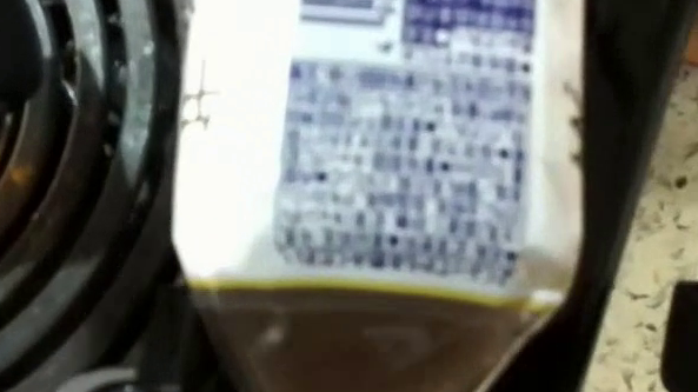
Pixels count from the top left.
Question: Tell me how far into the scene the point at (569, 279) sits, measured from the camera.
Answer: 11.9 cm

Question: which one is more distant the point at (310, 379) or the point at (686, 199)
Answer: The point at (686, 199)

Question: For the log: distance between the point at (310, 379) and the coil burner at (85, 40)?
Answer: 10.1 cm

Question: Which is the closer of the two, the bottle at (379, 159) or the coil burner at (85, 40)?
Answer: The bottle

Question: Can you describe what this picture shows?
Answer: It is a blurry close-up of a container with a white and blue label and a brown lower part, beside a dark stove burner, with a speckled beige surface on the right.

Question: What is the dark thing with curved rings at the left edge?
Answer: It looks like a coil burner on a stove.

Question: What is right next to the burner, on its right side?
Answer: A container with a white label and blurry blue print is next to the burner.

